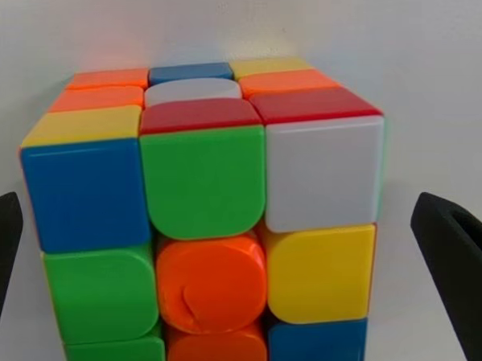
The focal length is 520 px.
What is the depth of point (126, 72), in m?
0.123
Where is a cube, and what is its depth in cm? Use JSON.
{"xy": [100, 280], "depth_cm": 8.8}
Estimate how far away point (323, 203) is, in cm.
8.3
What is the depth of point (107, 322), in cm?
9.1
